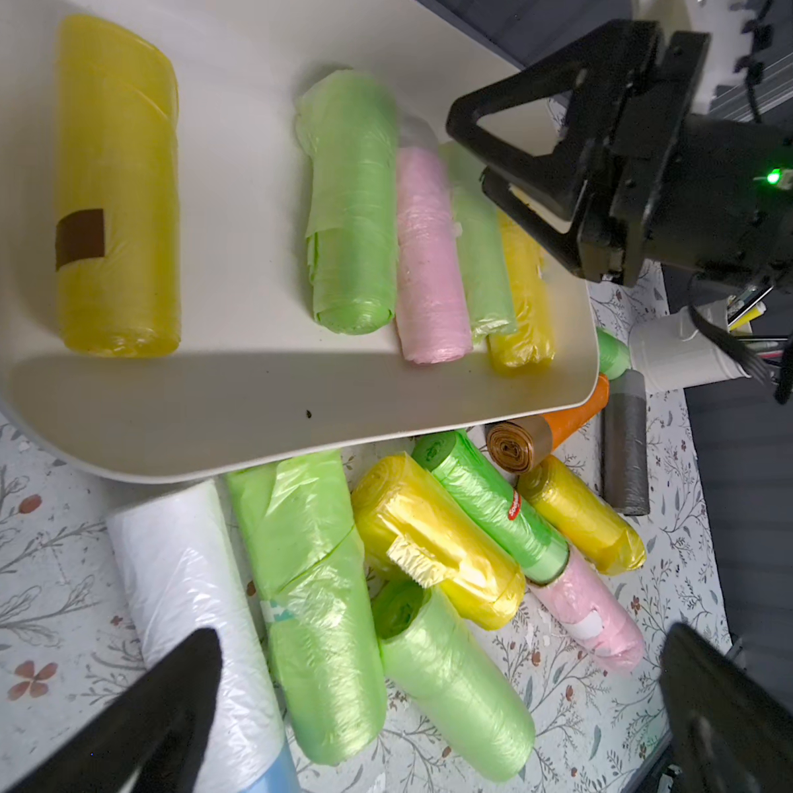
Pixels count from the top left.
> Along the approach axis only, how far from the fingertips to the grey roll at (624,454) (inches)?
12.9
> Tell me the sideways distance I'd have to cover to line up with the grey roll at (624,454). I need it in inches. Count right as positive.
7.7
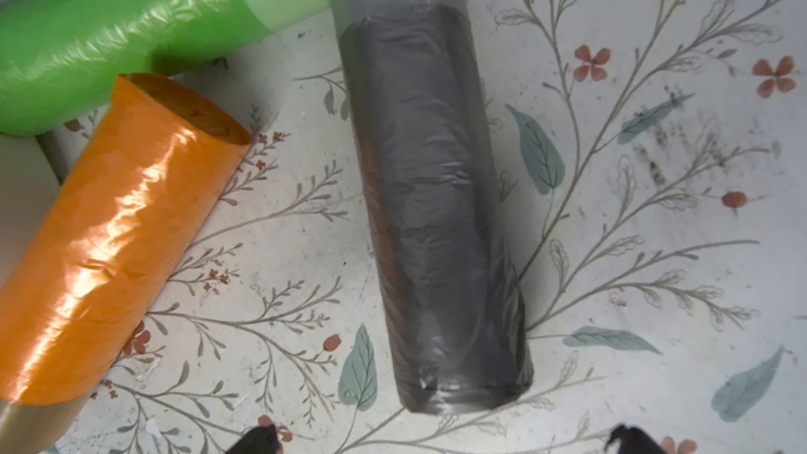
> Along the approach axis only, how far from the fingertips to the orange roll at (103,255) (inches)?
2.2
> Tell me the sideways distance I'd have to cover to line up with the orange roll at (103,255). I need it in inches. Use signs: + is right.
-4.7
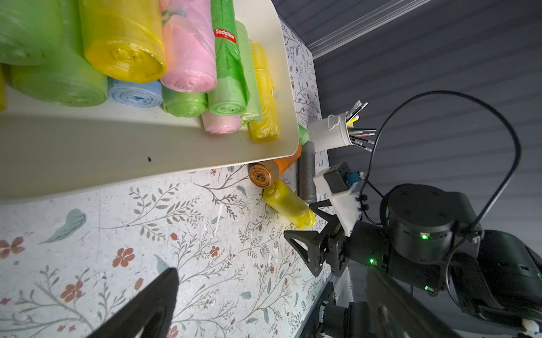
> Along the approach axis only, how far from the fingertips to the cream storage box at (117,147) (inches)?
4.2
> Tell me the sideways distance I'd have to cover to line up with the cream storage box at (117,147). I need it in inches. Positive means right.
-5.7
